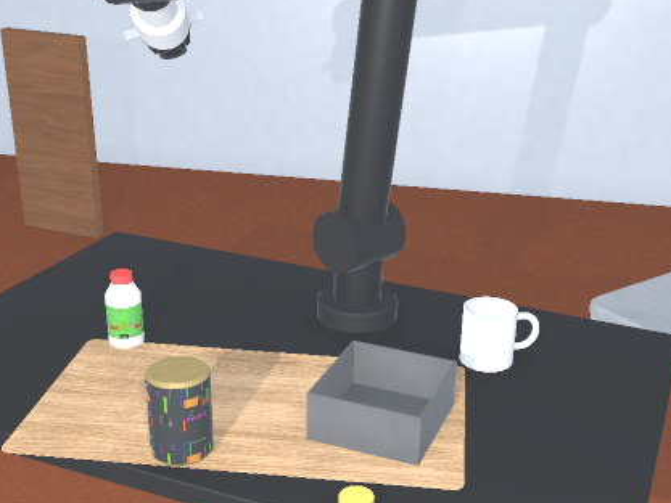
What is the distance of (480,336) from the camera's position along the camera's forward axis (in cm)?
129.8

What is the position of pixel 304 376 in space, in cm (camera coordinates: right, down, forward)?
(-4.2, 17.3, 129.4)

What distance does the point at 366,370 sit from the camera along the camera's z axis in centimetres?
126.0

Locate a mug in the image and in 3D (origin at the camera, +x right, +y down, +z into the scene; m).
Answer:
(491, 335), at (0.216, 0.116, 1.293)

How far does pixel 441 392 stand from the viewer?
1152 millimetres

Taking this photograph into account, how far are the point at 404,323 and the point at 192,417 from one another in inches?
18.62

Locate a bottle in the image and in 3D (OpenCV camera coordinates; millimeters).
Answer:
(124,310), at (-297, 85, 1343)

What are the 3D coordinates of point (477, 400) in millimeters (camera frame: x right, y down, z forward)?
(188, 199, 1241)

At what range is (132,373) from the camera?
4.253 feet

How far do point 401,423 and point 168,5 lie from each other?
2.427ft

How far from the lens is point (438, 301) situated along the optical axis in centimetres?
153.2

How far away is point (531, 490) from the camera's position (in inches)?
41.61

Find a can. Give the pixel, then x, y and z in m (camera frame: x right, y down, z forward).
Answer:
(179,410), at (-0.175, 0.180, 1.063)

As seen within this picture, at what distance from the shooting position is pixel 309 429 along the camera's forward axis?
3.750 feet

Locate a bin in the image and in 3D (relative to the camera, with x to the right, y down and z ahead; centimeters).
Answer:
(386, 389), at (6.9, 18.6, 125.7)

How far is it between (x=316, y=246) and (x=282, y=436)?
0.36 meters

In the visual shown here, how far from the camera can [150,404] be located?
107.5 centimetres
